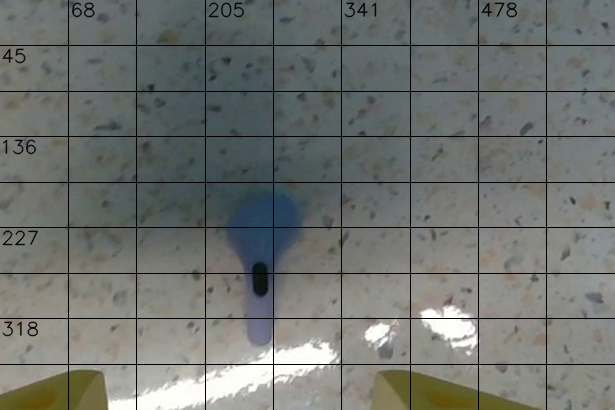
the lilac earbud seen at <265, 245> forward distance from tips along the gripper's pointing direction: 37 mm
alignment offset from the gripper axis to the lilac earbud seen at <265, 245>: 6 mm right; 5 mm up
